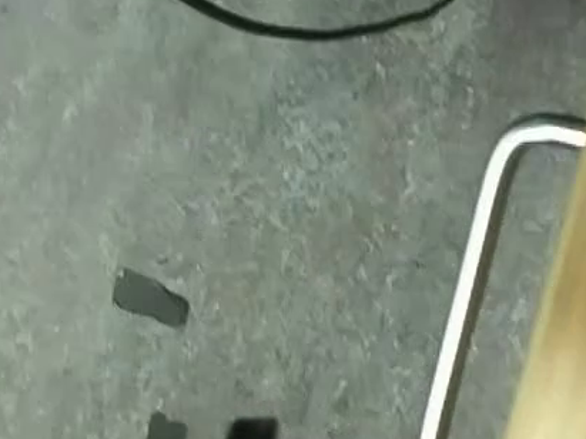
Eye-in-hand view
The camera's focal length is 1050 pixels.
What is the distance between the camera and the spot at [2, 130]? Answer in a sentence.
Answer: Its depth is about 126.7cm.
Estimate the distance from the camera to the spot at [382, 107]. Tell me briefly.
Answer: Roughly 107.7cm from the viewpoint.
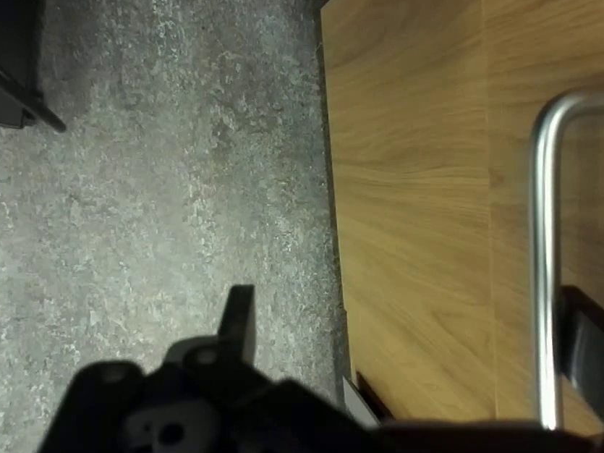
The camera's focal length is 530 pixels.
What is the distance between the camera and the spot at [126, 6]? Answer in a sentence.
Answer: Its depth is about 81.7cm.
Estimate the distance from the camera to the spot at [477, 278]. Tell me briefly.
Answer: Roughly 43.3cm from the viewpoint.
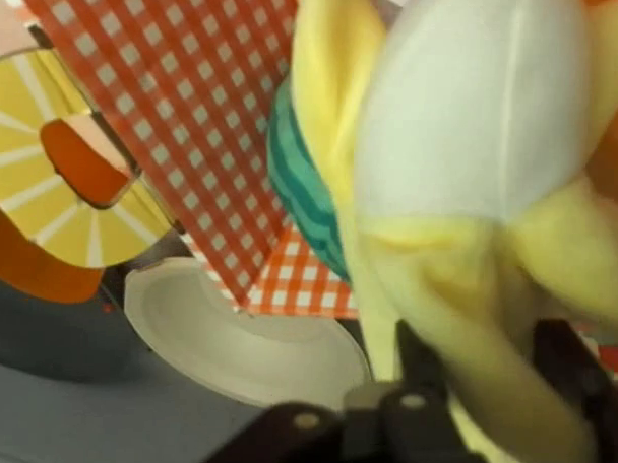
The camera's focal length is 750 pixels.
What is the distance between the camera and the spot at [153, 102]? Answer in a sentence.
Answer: Its depth is about 23.6cm.
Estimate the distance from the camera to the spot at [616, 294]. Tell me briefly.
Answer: Roughly 15.1cm from the viewpoint.
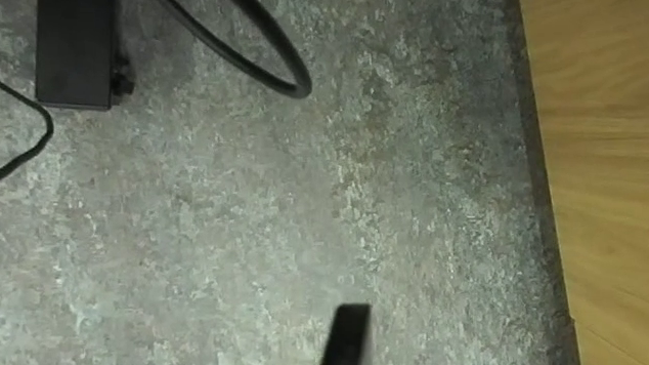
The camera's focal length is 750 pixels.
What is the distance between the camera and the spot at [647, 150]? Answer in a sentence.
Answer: Its depth is about 58.7cm.
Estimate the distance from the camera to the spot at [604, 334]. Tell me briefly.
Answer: Roughly 74.6cm from the viewpoint.
